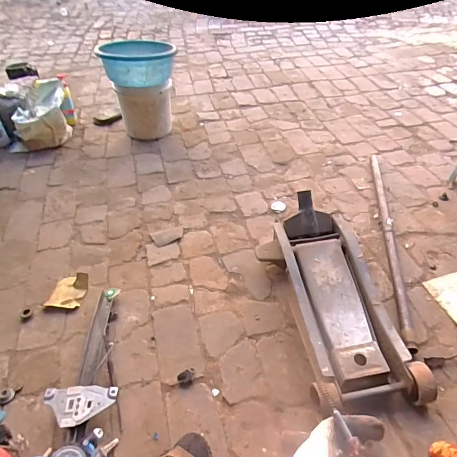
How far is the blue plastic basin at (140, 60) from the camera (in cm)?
167.7
